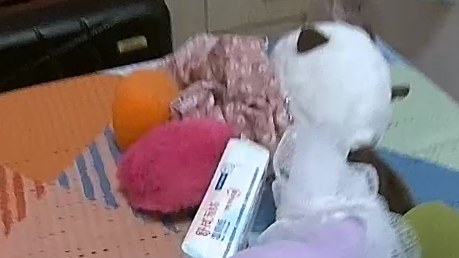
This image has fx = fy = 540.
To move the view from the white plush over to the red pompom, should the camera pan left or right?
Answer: left
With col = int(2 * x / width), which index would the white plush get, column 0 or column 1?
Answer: column 1
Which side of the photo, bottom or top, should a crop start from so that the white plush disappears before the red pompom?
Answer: top
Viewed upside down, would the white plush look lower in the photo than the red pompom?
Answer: yes
